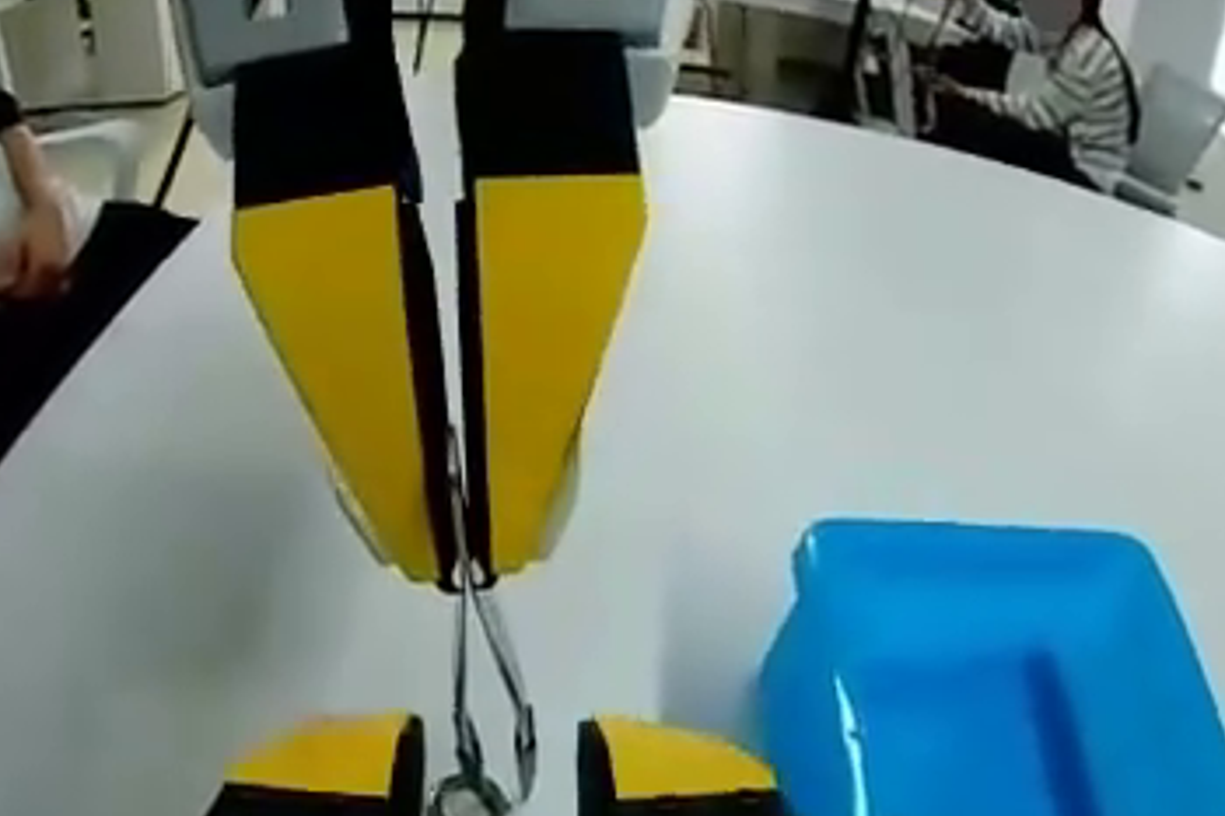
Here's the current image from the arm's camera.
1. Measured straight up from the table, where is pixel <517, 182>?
0.141 m.
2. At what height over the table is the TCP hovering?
0.049 m.
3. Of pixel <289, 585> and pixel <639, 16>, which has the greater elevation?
Pixel <639, 16>.
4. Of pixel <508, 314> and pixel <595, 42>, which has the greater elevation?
Pixel <595, 42>.
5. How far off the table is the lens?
0.176 m.
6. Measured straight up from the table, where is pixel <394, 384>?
0.124 m.
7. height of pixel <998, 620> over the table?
0.019 m.
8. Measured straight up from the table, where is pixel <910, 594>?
0.033 m.
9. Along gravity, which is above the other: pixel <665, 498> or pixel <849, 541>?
Pixel <849, 541>.
